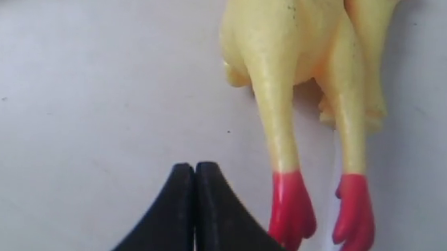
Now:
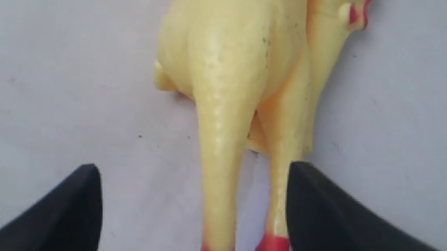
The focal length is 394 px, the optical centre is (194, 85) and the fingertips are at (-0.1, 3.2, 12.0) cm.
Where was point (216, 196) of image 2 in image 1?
[274, 128]
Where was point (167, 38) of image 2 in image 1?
[223, 35]
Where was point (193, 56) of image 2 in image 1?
[238, 36]
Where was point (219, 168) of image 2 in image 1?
[272, 106]
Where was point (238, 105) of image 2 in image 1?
[277, 57]
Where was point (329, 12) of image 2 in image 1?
out of view
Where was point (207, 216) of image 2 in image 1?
[271, 147]
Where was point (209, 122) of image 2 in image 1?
[257, 76]
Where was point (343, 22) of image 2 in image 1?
out of view
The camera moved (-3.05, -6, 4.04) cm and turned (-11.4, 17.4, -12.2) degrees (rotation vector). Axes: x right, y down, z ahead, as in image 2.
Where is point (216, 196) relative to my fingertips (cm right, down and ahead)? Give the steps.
Same point in image 1: (274, 128)
Lens distortion: small
Without the rotation = (274, 128) rotated by (11.4, -17.4, 12.2) degrees = (151, 52)
Shift in y = 52 - 196 = -144 px
Pixels from centre = 52 - 85 = -33 px
Depth = (focal length * move down - pixels from centre * move ahead) / shift = (394 * (-6) - (-33) * 4.04) / (-144) = (-2364 - (-133.32)) / (-144) = -2230.68 / (-144) = 15.5 cm
Right of the camera = (x - centre x) * depth / focal length = (216 - 194) * 15.5 / 394 = 0.9 cm
Down from the camera = (y - centre y) * depth / focal length = (196 - 85) * 15.5 / 394 = 4.4 cm
From the fingertips = (right, down, depth) - fingertips = (0.9, 4.4, 15.5) - (-0.1, 3.2, 12.0) = (1.0, 1.2, 3.5) cm
Between the fingers? no
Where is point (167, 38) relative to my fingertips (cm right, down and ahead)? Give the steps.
Same point in image 1: (223, 35)
Lens distortion: small
Without the rotation = (223, 35) rotated by (11.4, -17.4, 12.2) degrees = (120, -55)
Shift in y = -55 - 38 = -93 px
Pixels from centre = -55 - 85 = -140 px
Depth = (focal length * move down - pixels from centre * move ahead) / shift = (394 * (-6) - (-140) * 4.04) / (-93) = (-2364 - (-565.6)) / (-93) = -1798.4 / (-93) = 19.3 cm
Right of the camera = (x - centre x) * depth / focal length = (167 - 194) * 19.3 / 394 = -1.3 cm
Down from the camera = (y - centre y) * depth / focal length = (38 - 85) * 19.3 / 394 = -2.3 cm
From the fingertips = (right, down, depth) - fingertips = (-1.3, -2.3, 19.3) - (-0.1, 3.2, 12.0) = (-1.2, -5.5, 7.3) cm
Between the fingers? no
